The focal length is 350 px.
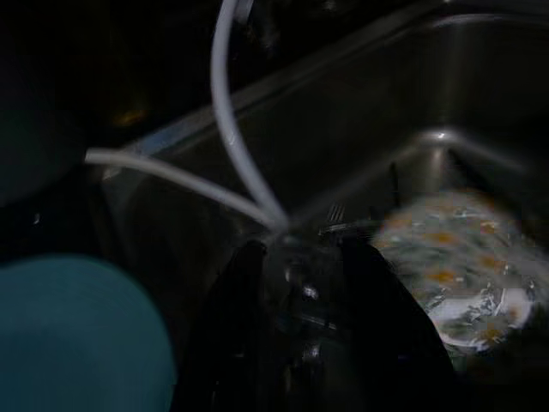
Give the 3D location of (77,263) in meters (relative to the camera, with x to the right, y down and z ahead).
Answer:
(-0.116, 0.036, 0.202)

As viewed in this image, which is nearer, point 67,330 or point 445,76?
point 67,330

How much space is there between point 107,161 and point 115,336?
202mm

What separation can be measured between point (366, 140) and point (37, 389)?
1.531ft

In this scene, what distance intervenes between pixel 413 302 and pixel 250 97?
1.157 feet

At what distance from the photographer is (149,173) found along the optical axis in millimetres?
346

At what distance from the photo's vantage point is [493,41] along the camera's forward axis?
43.8 centimetres

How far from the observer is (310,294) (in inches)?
3.82

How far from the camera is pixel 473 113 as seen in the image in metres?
0.499

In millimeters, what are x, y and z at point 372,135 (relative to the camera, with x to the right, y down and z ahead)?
(145, -99, 516)

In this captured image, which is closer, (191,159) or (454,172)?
(191,159)

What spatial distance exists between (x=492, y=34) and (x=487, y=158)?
0.165 meters

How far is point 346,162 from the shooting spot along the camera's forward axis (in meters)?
0.521

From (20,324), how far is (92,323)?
0.131 ft

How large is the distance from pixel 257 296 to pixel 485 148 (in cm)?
53.5

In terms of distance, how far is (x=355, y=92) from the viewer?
457 millimetres

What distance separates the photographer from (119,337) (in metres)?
0.188

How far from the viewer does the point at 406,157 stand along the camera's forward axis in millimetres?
559

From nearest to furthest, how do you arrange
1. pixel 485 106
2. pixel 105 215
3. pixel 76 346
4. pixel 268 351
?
pixel 268 351
pixel 76 346
pixel 105 215
pixel 485 106

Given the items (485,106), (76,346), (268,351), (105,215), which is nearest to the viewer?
(268,351)

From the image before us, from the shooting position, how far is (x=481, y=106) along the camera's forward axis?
0.486 metres

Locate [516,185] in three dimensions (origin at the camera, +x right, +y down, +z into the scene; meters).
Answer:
(0.331, -0.021, 0.471)
